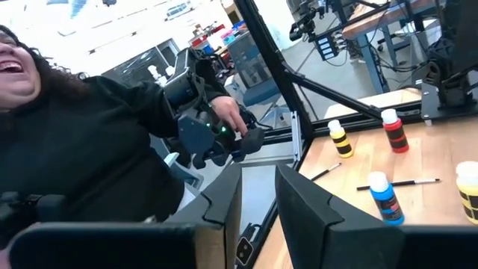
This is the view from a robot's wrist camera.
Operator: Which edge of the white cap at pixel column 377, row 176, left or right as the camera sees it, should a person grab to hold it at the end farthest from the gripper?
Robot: Right.
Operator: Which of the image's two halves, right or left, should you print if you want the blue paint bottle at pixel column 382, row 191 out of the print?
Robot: Left.
